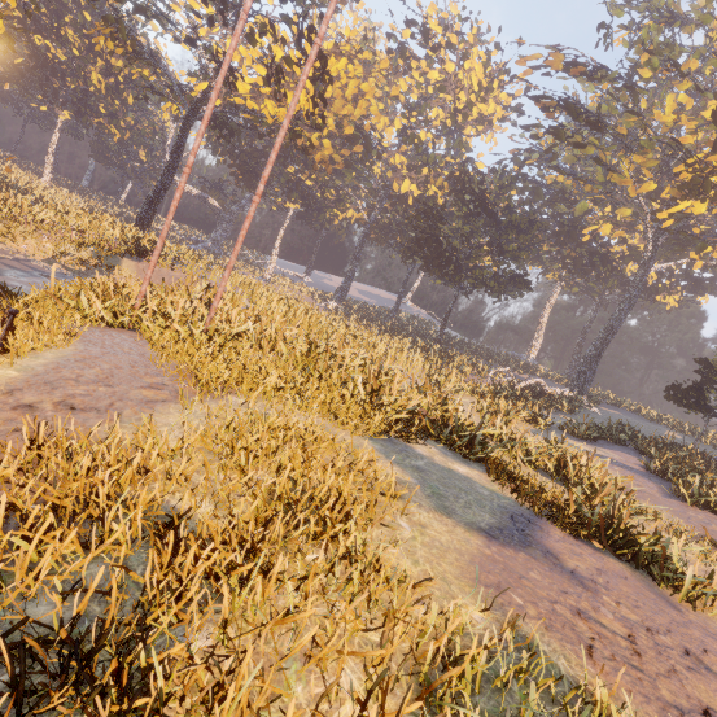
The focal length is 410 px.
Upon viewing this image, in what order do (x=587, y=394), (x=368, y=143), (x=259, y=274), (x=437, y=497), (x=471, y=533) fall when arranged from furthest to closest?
(x=259, y=274) → (x=368, y=143) → (x=587, y=394) → (x=437, y=497) → (x=471, y=533)

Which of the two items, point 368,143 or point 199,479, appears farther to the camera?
point 368,143

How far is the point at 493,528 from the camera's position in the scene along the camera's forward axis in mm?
6726

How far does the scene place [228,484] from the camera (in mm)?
4477

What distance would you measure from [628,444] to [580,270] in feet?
92.2

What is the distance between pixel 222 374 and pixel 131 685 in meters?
6.10

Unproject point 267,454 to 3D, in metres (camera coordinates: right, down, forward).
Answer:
(-1.21, 1.27, 5.52)

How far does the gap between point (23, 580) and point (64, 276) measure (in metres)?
19.0

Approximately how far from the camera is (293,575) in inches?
140

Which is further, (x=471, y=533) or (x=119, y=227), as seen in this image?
(x=119, y=227)

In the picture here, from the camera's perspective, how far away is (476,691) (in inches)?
123

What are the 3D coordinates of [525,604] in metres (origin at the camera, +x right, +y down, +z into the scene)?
(1.96, 2.89, 4.92)

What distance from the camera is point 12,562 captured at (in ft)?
10.9

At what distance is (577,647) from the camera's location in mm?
4541

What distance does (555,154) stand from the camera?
34864 mm

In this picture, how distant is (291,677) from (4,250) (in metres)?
22.4

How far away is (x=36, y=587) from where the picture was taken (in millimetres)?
3060

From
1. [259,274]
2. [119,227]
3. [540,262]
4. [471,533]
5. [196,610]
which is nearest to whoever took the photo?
[196,610]

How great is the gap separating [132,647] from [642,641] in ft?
19.2

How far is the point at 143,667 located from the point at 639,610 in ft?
22.0

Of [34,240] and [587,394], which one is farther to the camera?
[587,394]

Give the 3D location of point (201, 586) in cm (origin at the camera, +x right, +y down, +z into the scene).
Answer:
(-129, 188, 343)

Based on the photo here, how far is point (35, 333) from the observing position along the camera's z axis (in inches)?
325
